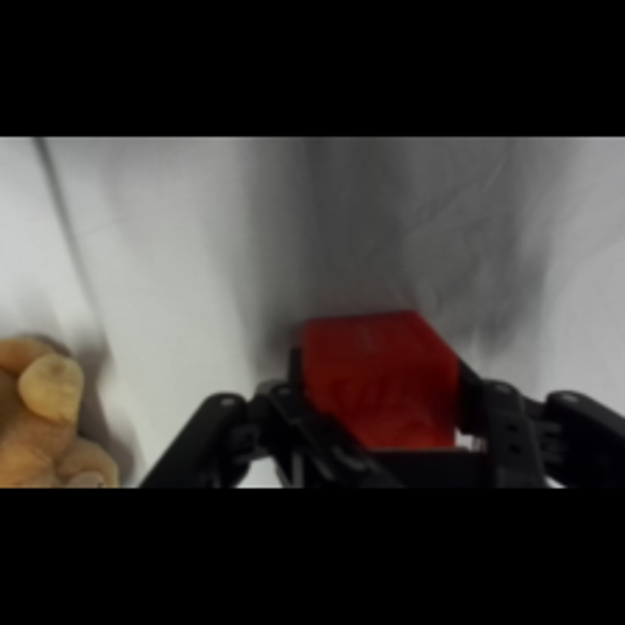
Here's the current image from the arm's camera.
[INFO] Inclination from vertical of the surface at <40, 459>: 24 deg
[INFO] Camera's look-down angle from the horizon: 73 deg
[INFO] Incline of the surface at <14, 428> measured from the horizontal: 70 deg
